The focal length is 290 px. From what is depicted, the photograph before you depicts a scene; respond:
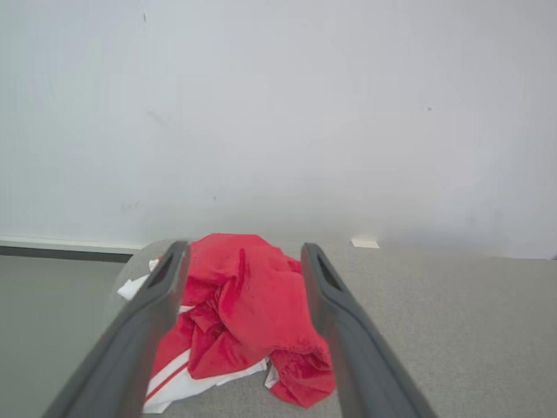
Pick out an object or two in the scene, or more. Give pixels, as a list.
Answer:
- clothing (244, 302)

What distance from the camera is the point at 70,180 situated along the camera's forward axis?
1.836ft

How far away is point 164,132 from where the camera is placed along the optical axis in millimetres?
523

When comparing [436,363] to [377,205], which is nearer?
[436,363]

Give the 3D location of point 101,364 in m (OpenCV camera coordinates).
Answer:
(-0.038, 0.034, 0.055)

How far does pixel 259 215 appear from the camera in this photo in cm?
64.8

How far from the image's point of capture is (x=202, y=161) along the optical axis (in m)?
0.563

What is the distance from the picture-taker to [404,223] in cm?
68.5

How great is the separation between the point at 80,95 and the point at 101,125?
2.24 inches

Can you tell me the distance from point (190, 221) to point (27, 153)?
35.0cm

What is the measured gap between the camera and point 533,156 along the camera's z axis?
1.954ft

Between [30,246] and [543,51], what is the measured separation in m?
1.124

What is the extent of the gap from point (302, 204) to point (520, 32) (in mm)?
447

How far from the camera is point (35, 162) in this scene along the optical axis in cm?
53.0

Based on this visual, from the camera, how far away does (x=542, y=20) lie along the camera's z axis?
1.512 ft

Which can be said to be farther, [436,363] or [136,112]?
[136,112]

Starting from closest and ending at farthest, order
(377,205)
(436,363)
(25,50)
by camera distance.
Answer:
(436,363) → (25,50) → (377,205)

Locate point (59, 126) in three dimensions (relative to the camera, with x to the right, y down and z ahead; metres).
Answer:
(-0.411, -0.156, 0.498)
